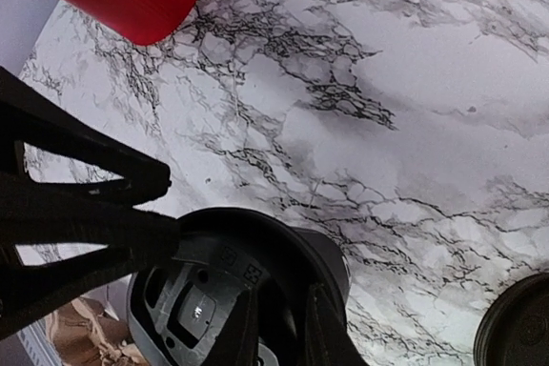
To drag the black lid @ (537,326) away from the centre of the photo, which way should it be pulled, right or left?
right

Are both of these false from the camera's view: 'the black lid is left of the gripper' and 'the gripper is right of the black lid'?
yes

